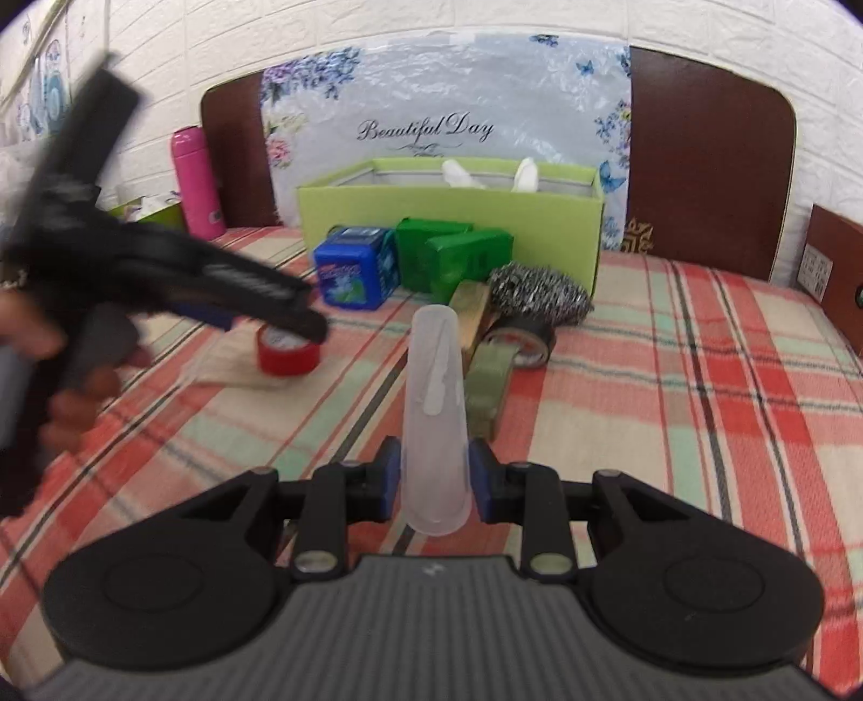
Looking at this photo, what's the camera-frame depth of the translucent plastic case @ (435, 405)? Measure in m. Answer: 0.144 metres.
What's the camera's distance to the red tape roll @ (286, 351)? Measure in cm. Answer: 25.0 centimetres.
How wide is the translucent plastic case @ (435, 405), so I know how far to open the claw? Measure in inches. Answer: 0.9 inches.
